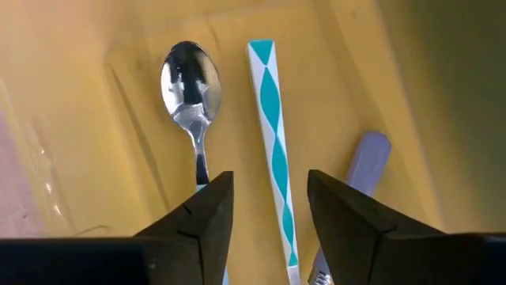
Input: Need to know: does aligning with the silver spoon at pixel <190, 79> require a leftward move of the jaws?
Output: yes
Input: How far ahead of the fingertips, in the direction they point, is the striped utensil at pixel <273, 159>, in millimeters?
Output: Close to 31 millimeters.
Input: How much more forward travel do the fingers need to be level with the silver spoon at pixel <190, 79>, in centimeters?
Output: Roughly 3.2 centimeters ahead of the tips.
